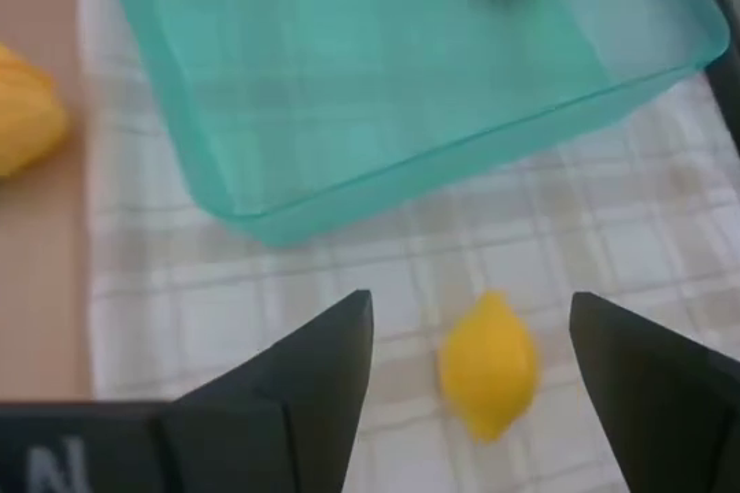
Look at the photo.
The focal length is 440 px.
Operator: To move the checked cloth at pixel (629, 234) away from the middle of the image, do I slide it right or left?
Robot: right
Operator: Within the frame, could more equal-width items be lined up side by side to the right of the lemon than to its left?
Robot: no
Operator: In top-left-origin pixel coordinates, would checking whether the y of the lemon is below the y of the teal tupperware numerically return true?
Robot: no
